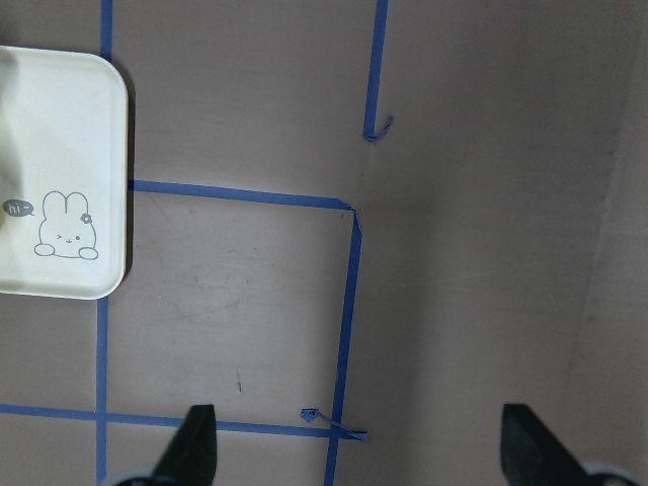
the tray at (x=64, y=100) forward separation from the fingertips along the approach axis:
279 mm
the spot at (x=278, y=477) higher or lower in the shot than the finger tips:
lower
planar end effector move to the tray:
250 mm left, 157 mm up
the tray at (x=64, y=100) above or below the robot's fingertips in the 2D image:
above
